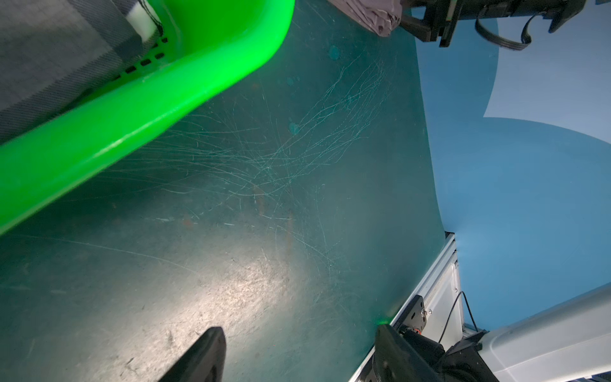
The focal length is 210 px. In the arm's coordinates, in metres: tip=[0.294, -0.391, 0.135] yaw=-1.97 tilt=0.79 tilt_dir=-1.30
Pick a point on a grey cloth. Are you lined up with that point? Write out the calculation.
Grey cloth: at (49, 60)
Spot straight below the gripper: (220, 256)
Offset right in the image ≈ -0.093 m
Offset up in the image ≈ 0.117 m
Image right, in the arm's axes = (cos(yaw), sin(yaw)) = (cos(-1.97), sin(-1.97)) = (-0.389, -0.921)
Image up, in the arm's axes = (-sin(yaw), cos(yaw)) = (0.921, -0.389)
Move = offset right × image right + offset up × image up = -0.093 × (-0.389, -0.921) + 0.117 × (0.921, -0.389) = (0.144, 0.040) m
New position = tip + move = (0.294, -0.391) + (0.144, 0.040) = (0.438, -0.351) m
Length of the move = √(0.144² + 0.040²) = 0.149 m
Lined up (within 0.02 m)? 0.149 ≥ 0.02, so no
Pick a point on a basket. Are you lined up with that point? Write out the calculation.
Basket: at (132, 109)
Spot straight below the gripper: (220, 256)
Offset right in the image ≈ -0.059 m
Offset up in the image ≈ 0.081 m
Image right, in the arm's axes = (cos(yaw), sin(yaw)) = (cos(-1.97), sin(-1.97)) = (-0.389, -0.921)
Image up, in the arm's axes = (-sin(yaw), cos(yaw)) = (0.921, -0.389)
Move = offset right × image right + offset up × image up = -0.059 × (-0.389, -0.921) + 0.081 × (0.921, -0.389) = (0.098, 0.023) m
New position = tip + move = (0.294, -0.391) + (0.098, 0.023) = (0.392, -0.368) m
Length of the move = √(0.098² + 0.023²) = 0.101 m
Lined up (within 0.02 m)? 0.101 ≥ 0.02, so no
